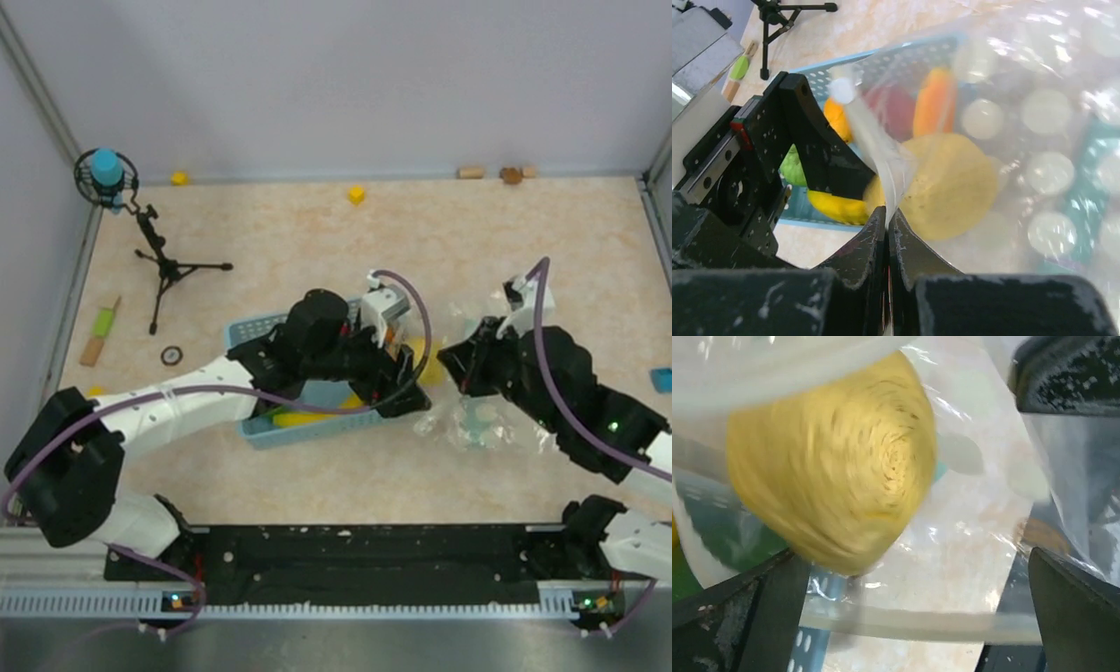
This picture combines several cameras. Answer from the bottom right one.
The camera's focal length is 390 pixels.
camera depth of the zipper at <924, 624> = 0.302m
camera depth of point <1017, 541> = 0.355m
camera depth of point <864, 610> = 0.283m
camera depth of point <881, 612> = 0.289m
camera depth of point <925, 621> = 0.303m
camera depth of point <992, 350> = 0.382m
